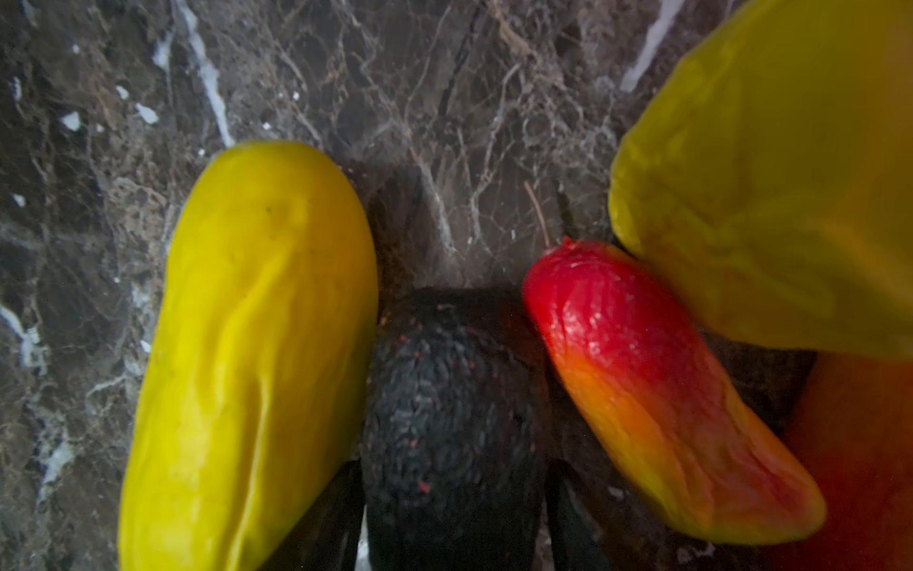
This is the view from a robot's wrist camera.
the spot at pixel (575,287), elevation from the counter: 2.6 cm
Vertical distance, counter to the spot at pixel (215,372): 4.5 cm
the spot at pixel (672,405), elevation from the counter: 3.2 cm
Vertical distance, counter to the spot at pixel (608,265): 2.5 cm
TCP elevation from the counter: 1.6 cm
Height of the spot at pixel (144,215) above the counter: 0.0 cm
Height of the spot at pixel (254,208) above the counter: 3.8 cm
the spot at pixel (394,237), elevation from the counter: 0.0 cm
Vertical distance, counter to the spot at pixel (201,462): 4.7 cm
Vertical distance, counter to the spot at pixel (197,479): 4.8 cm
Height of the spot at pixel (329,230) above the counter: 3.0 cm
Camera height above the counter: 10.6 cm
